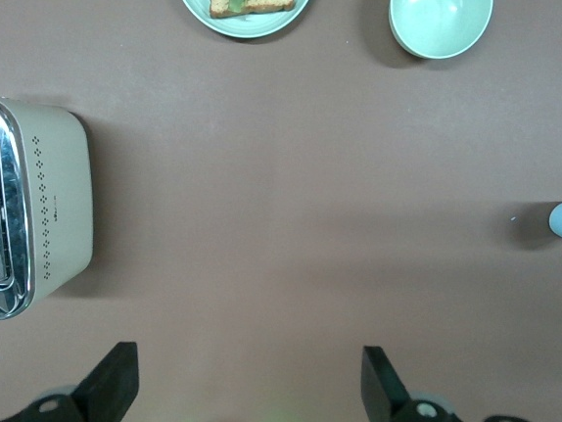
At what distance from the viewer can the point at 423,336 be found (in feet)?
2.103

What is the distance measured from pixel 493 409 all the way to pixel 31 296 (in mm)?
759

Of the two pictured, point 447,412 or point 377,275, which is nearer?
point 447,412

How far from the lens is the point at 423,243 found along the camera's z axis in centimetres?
61.3

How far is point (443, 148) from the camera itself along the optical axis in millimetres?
590

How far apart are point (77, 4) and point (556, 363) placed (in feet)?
3.150

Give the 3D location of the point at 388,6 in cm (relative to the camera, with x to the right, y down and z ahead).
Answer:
(15.4, -29.3, 55.2)

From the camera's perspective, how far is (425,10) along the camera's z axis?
1.782 ft

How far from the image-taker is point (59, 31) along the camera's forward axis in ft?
1.763

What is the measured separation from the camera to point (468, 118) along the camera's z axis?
1.915 feet

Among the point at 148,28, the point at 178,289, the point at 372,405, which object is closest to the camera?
the point at 372,405

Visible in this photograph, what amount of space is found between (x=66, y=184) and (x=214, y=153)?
8.14 inches

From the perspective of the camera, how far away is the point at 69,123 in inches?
20.19

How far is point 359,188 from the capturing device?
594 millimetres

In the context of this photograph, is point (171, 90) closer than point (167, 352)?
Yes

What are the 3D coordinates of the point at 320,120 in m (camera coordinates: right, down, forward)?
(0.059, -0.135, 0.574)

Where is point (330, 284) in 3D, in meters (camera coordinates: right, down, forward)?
(0.081, 0.120, 0.618)

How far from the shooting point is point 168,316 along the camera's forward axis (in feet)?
2.018

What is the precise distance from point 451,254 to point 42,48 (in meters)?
0.694

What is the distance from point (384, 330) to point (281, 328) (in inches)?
6.84

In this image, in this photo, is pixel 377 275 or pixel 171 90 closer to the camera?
pixel 171 90

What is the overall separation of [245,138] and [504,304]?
1.681 feet

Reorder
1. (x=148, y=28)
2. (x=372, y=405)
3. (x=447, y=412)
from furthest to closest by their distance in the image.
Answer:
(x=148, y=28)
(x=372, y=405)
(x=447, y=412)
